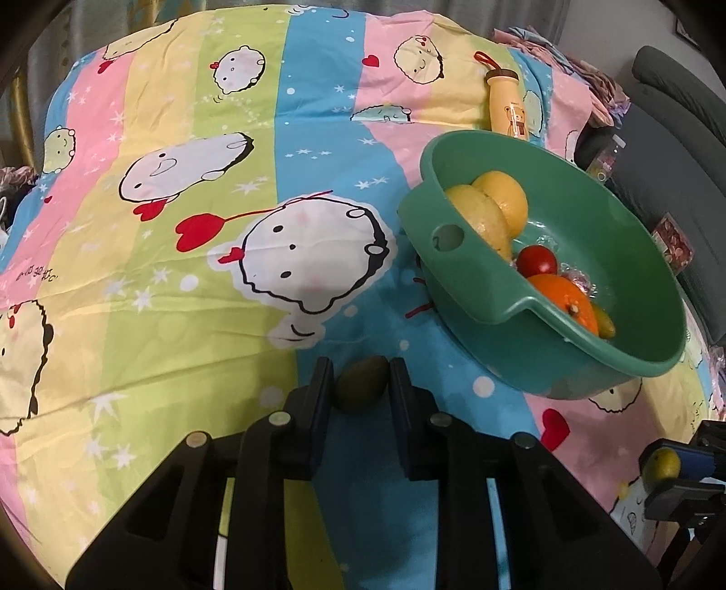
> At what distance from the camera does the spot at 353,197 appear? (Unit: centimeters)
21.5
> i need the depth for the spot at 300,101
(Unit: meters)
0.328
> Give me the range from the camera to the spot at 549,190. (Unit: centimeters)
18.9
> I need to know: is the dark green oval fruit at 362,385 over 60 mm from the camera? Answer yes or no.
Yes
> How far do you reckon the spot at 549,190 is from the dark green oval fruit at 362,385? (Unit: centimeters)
22.0
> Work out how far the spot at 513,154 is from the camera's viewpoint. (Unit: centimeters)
18.3
